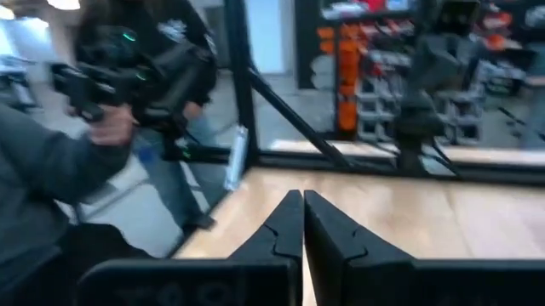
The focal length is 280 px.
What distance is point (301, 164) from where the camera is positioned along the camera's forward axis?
649 millimetres

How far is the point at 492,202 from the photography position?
0.478 metres

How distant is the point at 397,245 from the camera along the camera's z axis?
0.411 meters

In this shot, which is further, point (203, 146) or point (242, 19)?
point (203, 146)

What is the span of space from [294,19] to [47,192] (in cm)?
383.0

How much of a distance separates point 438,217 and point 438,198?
0.200 feet

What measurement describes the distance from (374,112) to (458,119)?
57.6 centimetres

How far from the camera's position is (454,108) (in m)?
1.859

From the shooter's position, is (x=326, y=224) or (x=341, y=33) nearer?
(x=326, y=224)

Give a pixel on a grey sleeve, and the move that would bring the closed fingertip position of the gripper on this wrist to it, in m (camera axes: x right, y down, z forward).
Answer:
(51, 170), offset (-0.381, 0.007, 0.347)

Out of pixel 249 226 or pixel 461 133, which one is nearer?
pixel 249 226

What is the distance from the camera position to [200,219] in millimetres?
500

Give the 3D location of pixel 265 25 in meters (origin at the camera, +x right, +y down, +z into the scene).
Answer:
(-0.122, -2.034, 4.292)

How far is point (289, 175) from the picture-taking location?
635 millimetres

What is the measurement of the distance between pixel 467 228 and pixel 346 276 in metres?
0.479

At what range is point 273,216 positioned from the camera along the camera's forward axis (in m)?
0.080

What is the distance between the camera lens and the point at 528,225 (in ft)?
1.377

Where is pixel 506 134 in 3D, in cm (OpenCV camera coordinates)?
(199.9, -17.3, 233.5)
